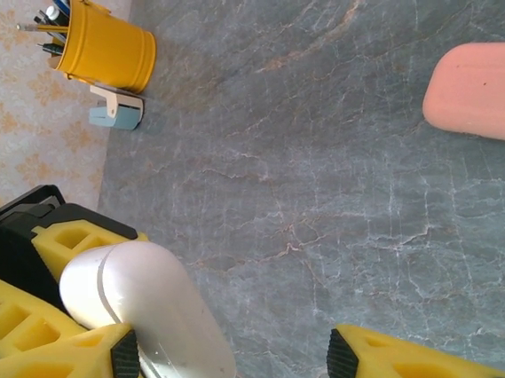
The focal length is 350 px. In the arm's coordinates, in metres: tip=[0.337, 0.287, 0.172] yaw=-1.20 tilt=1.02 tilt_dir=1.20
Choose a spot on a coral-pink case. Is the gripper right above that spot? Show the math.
Coral-pink case: at (474, 89)
Going straight down, the gripper lands at: (448, 301)
Offset right in the image ≈ 0.030 m
Offset up in the image ≈ 0.107 m
Image right, in the arm's axes = (cos(yaw), sin(yaw)) = (cos(-1.20), sin(-1.20)) = (0.362, -0.932)
Image up, in the arm's axes = (-sin(yaw), cos(yaw)) = (0.932, 0.362)
Move = offset right * image right + offset up * image up = 0.030 * (0.362, -0.932) + 0.107 * (0.932, 0.362) = (0.111, 0.011) m
Goal = tip + move = (0.337, 0.287) + (0.111, 0.011) = (0.448, 0.298) m
Distance to move = sqrt(0.111^2 + 0.011^2) = 0.112 m
Lined up (within 0.02 m)? 0.112 >= 0.02, so no
